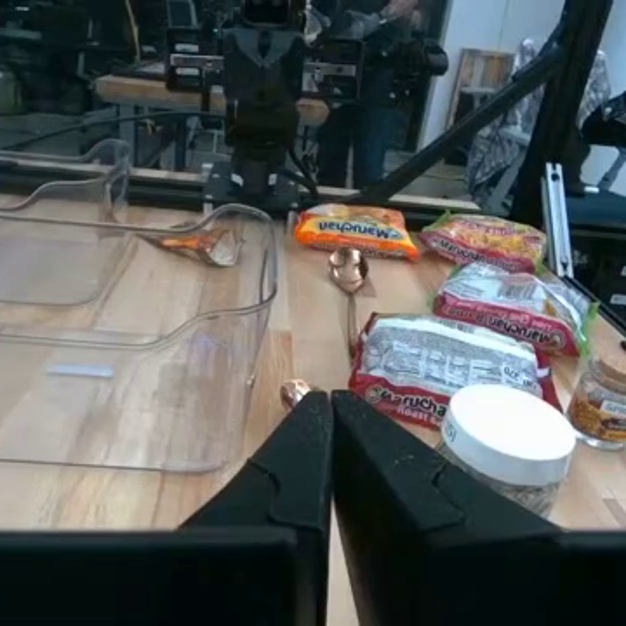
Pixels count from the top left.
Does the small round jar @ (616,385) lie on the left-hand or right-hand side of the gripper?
Right
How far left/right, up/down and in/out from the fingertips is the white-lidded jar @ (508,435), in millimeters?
70 millimetres to the right, 54 millimetres down, 80 millimetres forward
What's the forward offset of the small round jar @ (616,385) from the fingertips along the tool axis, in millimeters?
225 millimetres
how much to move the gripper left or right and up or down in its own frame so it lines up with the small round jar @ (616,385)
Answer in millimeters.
200 millimetres to the right, 106 millimetres down
